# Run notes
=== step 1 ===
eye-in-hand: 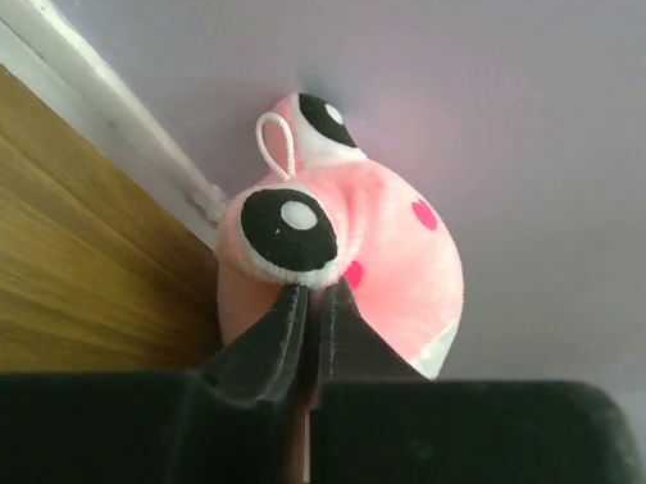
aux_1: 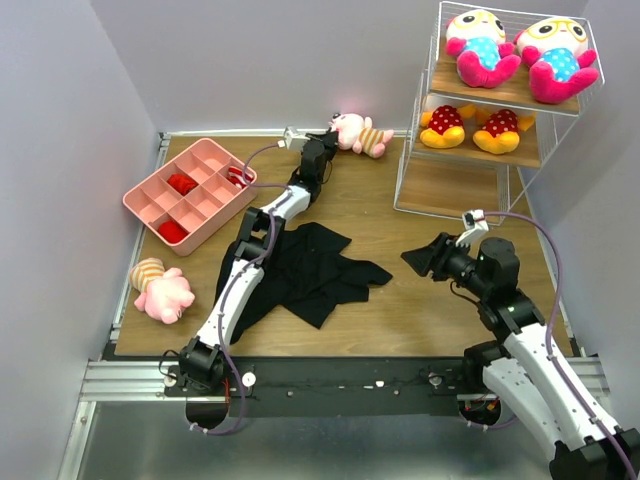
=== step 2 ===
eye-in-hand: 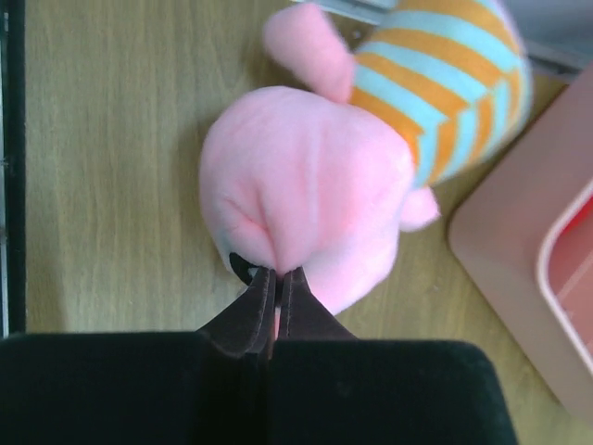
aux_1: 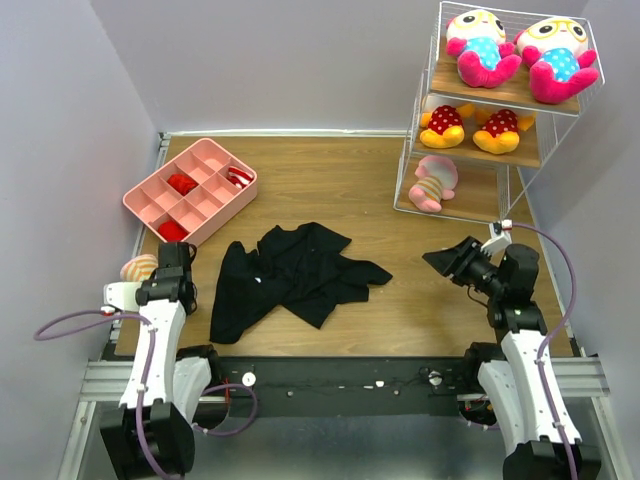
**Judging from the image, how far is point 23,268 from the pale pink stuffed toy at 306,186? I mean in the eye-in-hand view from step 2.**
15.1cm

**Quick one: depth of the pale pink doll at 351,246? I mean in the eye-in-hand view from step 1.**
14.8cm

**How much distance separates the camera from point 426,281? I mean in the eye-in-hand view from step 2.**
27.2cm

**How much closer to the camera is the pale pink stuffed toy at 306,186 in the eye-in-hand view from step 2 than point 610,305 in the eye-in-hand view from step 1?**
21.9cm

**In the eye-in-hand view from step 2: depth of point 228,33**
19.2cm

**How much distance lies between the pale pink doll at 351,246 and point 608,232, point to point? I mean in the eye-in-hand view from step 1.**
18.2cm

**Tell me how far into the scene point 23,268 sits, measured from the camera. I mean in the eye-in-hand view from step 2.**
17.8cm

